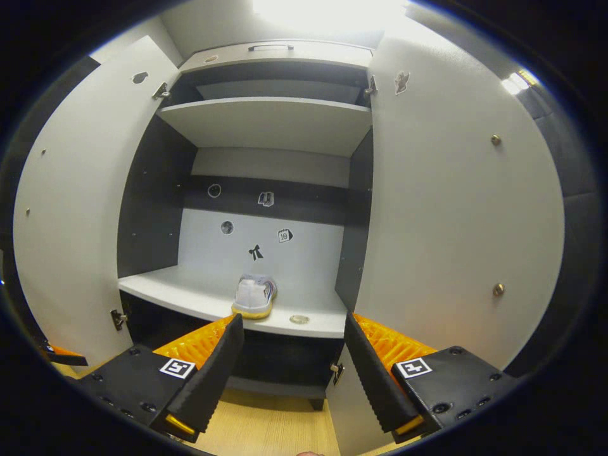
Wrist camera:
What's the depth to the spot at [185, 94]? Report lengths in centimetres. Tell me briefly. Somewhere near 35.2 centimetres.
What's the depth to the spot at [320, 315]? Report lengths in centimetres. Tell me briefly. Somewhere near 33.7 centimetres.
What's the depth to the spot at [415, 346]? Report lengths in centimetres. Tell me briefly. Somewhere near 8.3 centimetres.
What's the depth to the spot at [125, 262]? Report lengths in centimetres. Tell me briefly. Somewhere near 29.8 centimetres.
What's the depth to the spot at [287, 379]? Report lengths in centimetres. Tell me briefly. Somewhere near 31.8 centimetres.
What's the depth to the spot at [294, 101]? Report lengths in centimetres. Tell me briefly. Somewhere near 32.4 centimetres.
